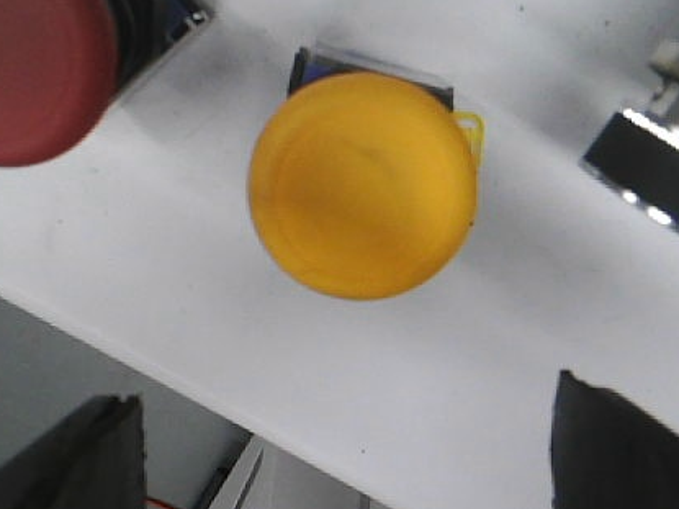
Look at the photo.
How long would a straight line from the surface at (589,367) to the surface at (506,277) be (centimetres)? 3.6
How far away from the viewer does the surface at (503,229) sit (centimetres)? 20.9
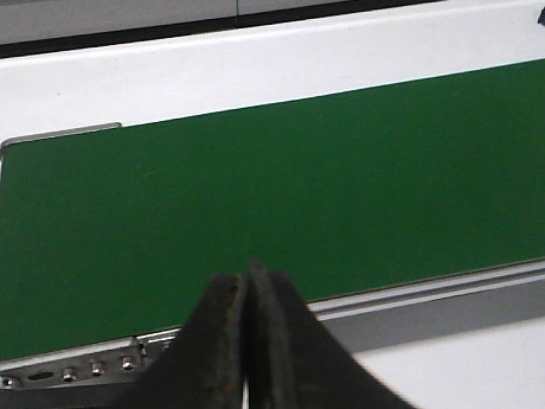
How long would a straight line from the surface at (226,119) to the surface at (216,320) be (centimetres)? 29.6
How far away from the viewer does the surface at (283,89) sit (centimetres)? 50.4
